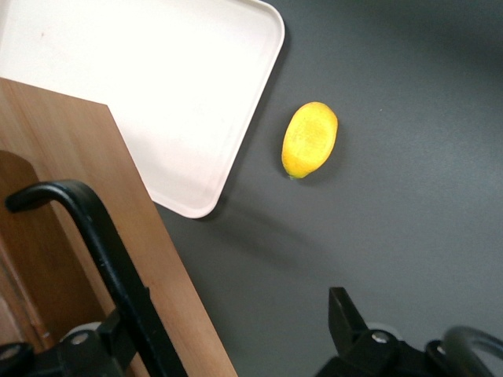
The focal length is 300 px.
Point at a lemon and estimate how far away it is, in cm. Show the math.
Location: (309, 139)
Edges: (296, 178), (321, 103)
Span in pixels = sqrt((321 - 296)^2 + (178 - 103)^2) = 79 px
Physical span ≈ 8.6 cm
Distance from the camera = focal length * physical span / span in pixels = 300 * 8.6 / 79 = 32.7 cm
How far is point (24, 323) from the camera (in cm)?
11.4
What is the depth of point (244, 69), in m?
0.360
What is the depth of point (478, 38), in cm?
31.6
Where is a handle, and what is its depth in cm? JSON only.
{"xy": [93, 227], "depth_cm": 11.2}
